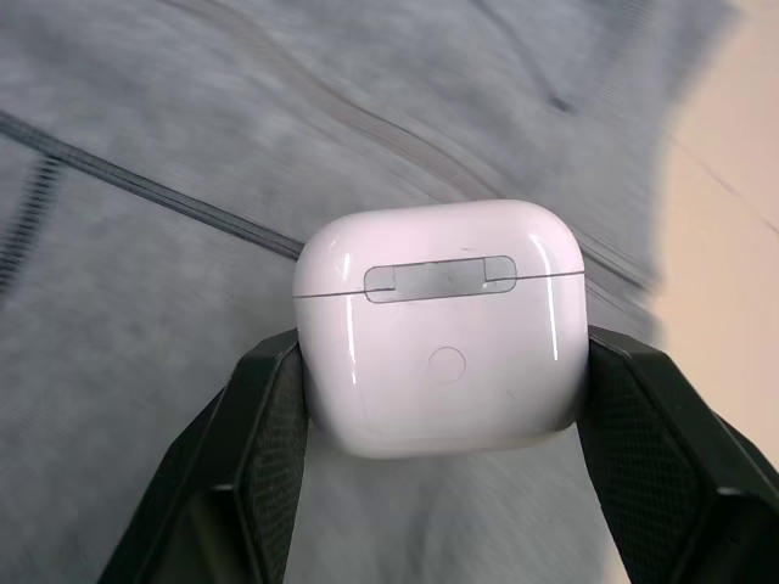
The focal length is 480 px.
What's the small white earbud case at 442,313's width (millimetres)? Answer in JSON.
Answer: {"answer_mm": 51}
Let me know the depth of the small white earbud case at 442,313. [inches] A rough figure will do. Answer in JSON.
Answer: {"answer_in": 3}
